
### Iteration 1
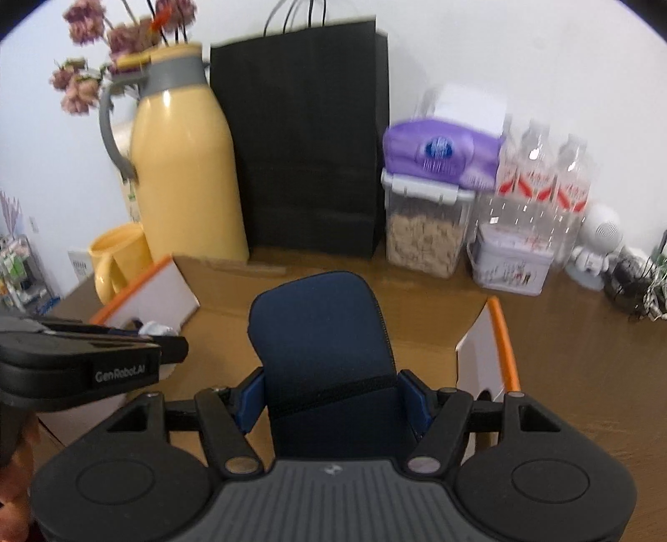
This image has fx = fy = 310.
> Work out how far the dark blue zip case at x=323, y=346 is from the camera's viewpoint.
0.13 m
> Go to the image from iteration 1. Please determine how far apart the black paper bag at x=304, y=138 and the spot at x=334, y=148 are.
0.04 m
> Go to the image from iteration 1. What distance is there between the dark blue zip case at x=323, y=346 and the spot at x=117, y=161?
0.31 m

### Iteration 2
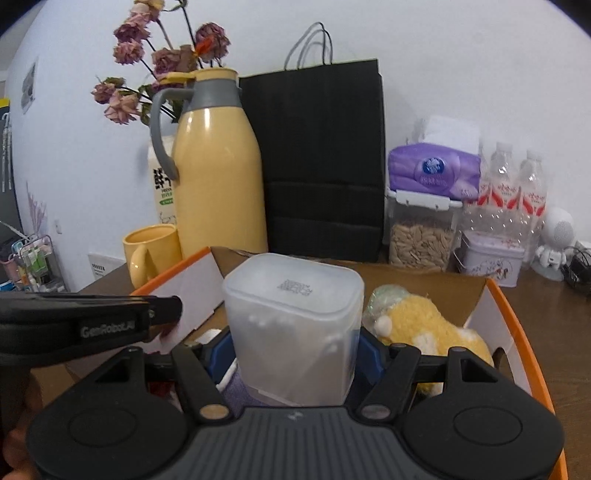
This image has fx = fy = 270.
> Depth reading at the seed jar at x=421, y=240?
0.37 m
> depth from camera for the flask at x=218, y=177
0.33 m
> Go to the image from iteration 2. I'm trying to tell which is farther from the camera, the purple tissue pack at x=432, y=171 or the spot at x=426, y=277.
The purple tissue pack at x=432, y=171
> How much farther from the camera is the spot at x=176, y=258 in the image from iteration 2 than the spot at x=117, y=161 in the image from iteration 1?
0.15 m
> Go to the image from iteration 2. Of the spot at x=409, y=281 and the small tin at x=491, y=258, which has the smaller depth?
The spot at x=409, y=281
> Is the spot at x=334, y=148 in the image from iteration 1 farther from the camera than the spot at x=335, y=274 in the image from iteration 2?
Yes
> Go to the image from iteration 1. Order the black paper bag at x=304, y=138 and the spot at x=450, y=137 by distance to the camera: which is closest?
The spot at x=450, y=137
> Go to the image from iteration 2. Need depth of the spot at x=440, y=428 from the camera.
0.05 m
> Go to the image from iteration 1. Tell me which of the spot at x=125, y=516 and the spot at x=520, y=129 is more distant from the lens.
The spot at x=520, y=129
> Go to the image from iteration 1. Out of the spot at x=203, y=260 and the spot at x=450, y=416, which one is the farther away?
The spot at x=203, y=260
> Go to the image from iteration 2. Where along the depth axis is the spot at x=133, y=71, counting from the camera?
0.56 m
